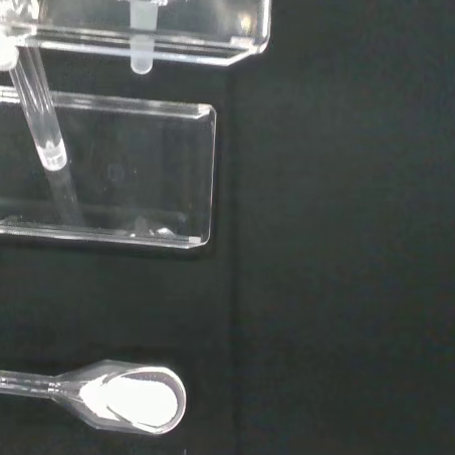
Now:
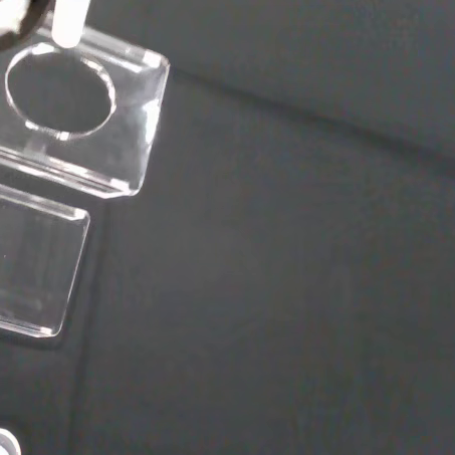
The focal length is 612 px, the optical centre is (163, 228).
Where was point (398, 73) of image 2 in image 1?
out of view
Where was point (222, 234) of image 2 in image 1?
[380, 96]
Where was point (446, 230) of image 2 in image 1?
out of view
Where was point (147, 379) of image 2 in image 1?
[316, 278]
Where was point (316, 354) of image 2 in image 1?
out of view
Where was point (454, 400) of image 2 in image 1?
out of view
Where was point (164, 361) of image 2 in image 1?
[333, 255]
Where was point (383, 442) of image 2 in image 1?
out of view
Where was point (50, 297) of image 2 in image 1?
[192, 208]
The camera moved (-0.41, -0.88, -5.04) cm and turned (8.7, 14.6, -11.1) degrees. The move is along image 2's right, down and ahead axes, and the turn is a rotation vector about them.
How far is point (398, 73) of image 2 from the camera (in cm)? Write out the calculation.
In image 1: out of view, so can't triangulate
Depth: about 65.9 cm
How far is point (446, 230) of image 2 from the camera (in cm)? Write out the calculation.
In image 1: out of view, so can't triangulate
Depth: about 58.3 cm
